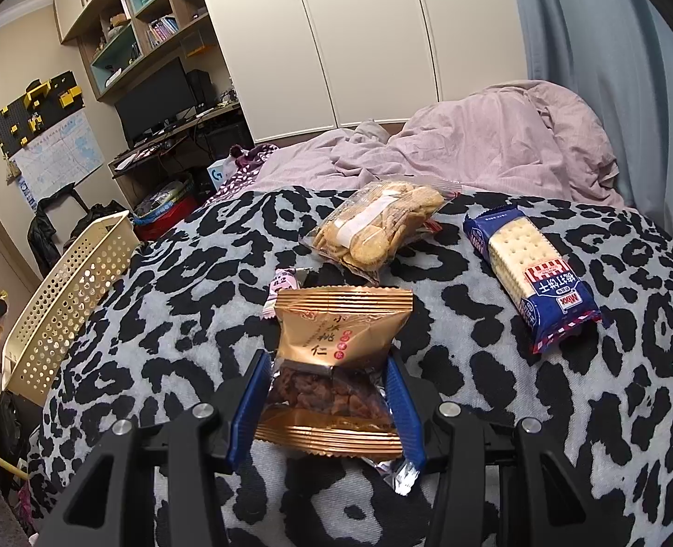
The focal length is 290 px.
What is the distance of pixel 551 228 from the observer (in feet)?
0.628

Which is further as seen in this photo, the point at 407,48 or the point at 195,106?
the point at 195,106

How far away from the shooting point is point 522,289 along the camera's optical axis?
0.137m

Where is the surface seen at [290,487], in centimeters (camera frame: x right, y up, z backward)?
(-2.0, -9.8, -10.3)

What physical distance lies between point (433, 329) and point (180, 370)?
0.164 metres

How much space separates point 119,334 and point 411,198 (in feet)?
0.904

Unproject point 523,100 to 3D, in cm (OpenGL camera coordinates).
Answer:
(55.0, 51.0, -58.5)

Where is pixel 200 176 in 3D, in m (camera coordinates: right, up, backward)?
(-0.966, 0.703, -1.802)

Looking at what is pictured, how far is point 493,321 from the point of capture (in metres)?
0.147

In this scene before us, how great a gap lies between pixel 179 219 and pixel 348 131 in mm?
1215

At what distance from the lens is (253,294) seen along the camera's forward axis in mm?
205

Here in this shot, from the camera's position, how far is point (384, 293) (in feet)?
0.404

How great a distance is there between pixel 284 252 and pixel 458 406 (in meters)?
0.191

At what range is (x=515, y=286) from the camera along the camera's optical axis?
144mm

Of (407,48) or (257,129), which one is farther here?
(257,129)

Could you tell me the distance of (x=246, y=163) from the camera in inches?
49.42

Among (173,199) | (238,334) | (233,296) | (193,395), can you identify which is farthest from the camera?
(173,199)

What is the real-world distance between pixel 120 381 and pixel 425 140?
795mm

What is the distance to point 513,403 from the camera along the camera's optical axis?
108 mm

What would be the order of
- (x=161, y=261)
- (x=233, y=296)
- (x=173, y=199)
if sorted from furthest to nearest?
(x=173, y=199)
(x=161, y=261)
(x=233, y=296)

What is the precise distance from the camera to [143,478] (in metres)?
0.049

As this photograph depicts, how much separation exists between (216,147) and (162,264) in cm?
136.5

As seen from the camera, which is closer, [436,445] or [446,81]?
[436,445]
